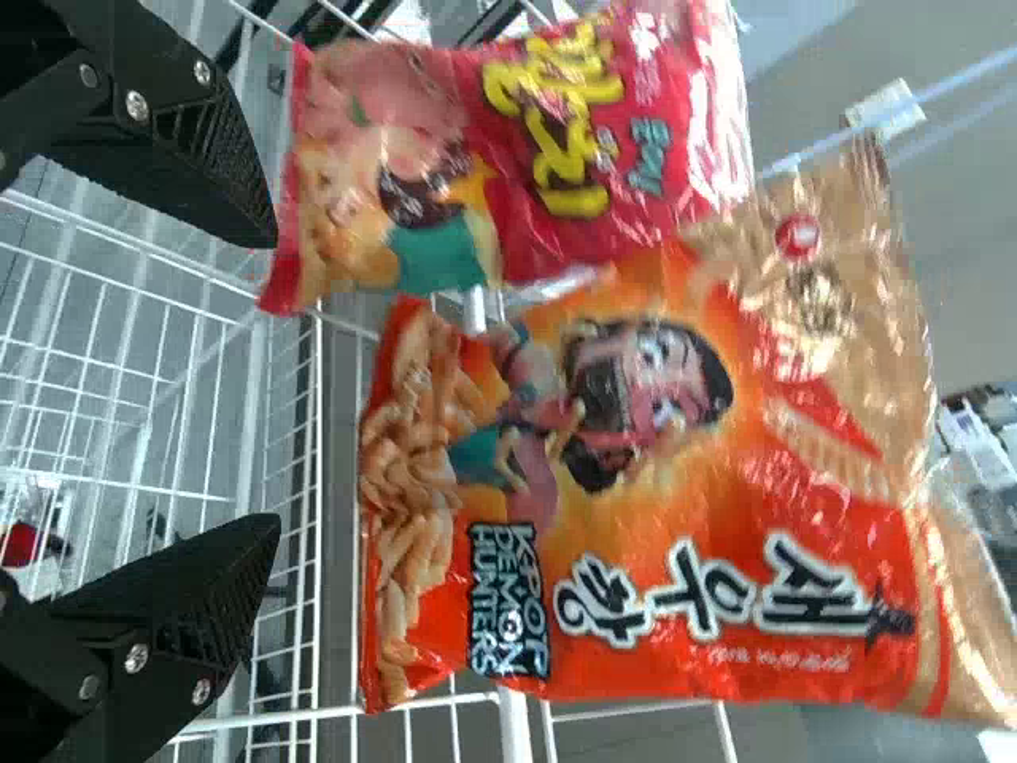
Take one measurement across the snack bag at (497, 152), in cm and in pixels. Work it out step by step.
True span ≈ 20.3 cm
Endpoints: (284, 181), (746, 119)
Apparent span = √((746 − 284)² + (181 − 119)²) = 466 px
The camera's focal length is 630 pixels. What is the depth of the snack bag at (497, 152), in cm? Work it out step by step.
Distance from the camera = focal length × true span ÷ apparent span = 630 × 20.3 ÷ 466 = 27.4 cm
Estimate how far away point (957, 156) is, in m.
1.174
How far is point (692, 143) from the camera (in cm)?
24.1
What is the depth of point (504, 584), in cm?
21.5
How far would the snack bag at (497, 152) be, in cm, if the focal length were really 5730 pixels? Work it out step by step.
Distance from the camera = focal length × true span ÷ apparent span = 5730 × 20.3 ÷ 466 = 249.6 cm
